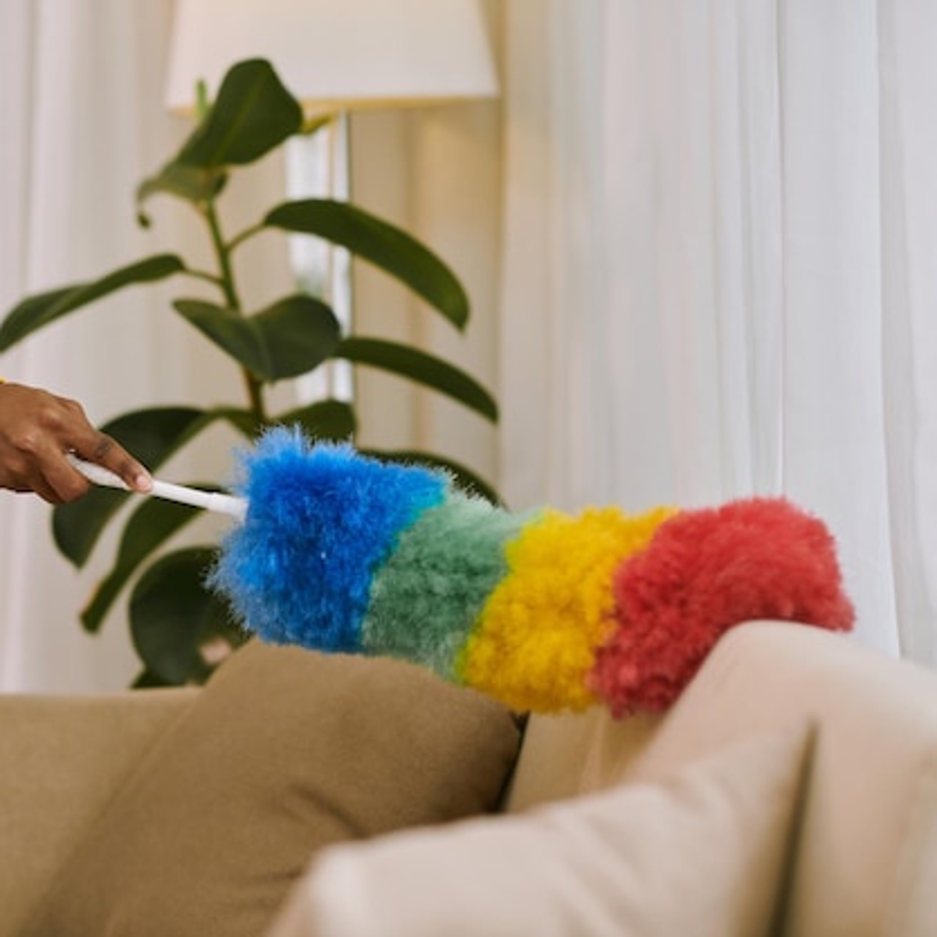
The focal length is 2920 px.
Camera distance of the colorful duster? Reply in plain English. Approximately 2.01 meters.
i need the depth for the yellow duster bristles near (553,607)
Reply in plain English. About 2.00 meters.
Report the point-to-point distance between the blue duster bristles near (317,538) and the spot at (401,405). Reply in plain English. I get 1.54 meters.
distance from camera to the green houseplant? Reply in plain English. 2.93 meters, roughly.
